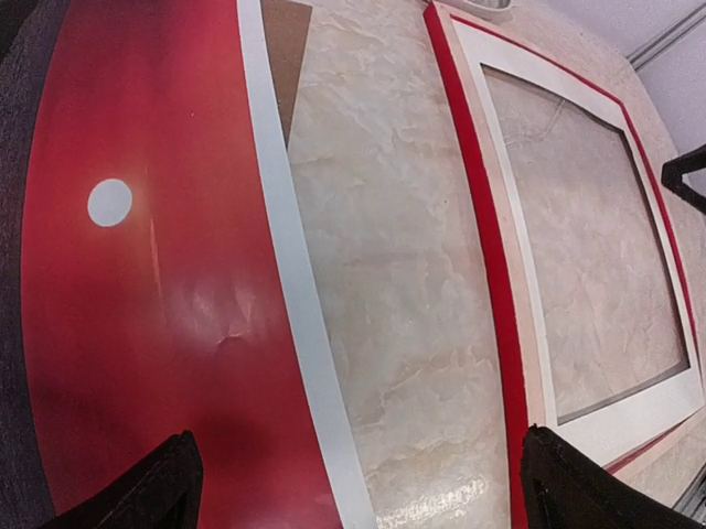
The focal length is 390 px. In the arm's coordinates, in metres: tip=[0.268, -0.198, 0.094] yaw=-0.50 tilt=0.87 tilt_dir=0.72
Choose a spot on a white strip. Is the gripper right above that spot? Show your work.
White strip: pixel (332, 424)
Going straight down, the gripper lands at: (290, 433)
Error right in the picture ≈ 0.020 m
Error up in the picture ≈ 0.004 m
Picture right, in the arm's axes = (cos(yaw), sin(yaw)) = (cos(-0.50), sin(-0.50)) = (0.878, -0.479)
Picture up, in the arm's axes = (-sin(yaw), cos(yaw)) = (0.479, 0.878)
Move = error right * picture right + error up * picture up = 0.020 * (0.878, -0.479) + 0.004 * (0.479, 0.878) = (0.019, -0.006) m
Target = tip + move = (0.268, -0.198) + (0.019, -0.006) = (0.287, -0.204) m
Distance to move = sqrt(0.019^2 + (-0.006)^2) = 0.01992 m
Lined up (within 0.02 m)? 0.01992 < 0.02, so yes
